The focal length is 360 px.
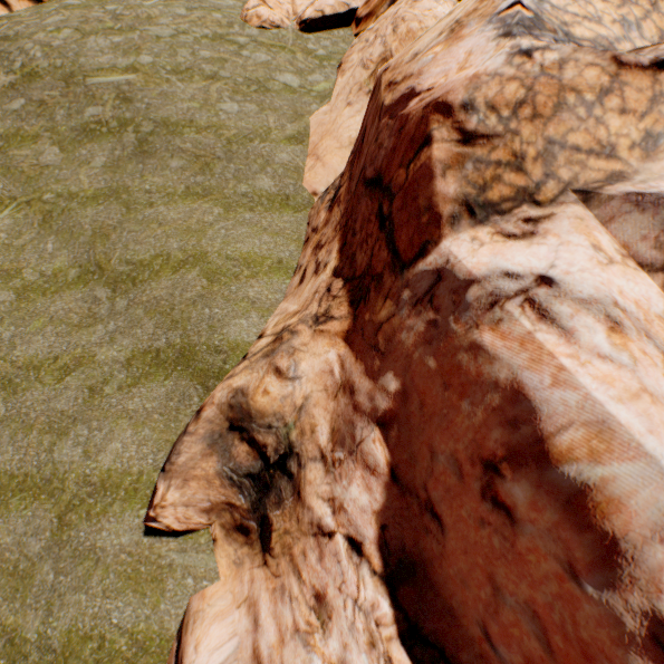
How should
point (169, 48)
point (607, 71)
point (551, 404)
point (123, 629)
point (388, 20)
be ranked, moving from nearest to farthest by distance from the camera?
point (551, 404), point (607, 71), point (123, 629), point (388, 20), point (169, 48)

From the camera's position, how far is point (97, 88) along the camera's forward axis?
1444 centimetres

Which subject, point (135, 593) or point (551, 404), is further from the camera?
point (135, 593)

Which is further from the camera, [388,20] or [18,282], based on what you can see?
[388,20]

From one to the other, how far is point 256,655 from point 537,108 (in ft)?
28.9

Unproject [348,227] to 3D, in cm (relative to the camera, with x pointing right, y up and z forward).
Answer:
(37, 221, 759)

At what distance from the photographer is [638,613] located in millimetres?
2192

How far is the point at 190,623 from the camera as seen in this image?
674 cm

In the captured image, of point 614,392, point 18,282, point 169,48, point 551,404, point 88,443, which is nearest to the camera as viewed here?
point 614,392

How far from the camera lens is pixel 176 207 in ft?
39.7

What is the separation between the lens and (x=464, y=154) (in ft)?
14.8

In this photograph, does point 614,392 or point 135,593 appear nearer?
point 614,392

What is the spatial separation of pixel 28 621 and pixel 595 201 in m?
12.4

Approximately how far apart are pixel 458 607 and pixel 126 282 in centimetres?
1123

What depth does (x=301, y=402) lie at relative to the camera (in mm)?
7085

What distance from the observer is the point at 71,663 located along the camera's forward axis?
6.89m

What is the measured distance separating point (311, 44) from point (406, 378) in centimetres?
1854

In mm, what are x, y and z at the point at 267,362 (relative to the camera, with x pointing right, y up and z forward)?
(-1382, -659, 7751)

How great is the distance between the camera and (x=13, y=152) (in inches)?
549

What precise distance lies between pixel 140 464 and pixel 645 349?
9.63 metres

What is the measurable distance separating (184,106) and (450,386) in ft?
50.2

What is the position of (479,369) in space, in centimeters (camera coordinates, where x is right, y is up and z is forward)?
(152, -39, 362)

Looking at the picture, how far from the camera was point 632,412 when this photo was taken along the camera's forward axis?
94.9 inches
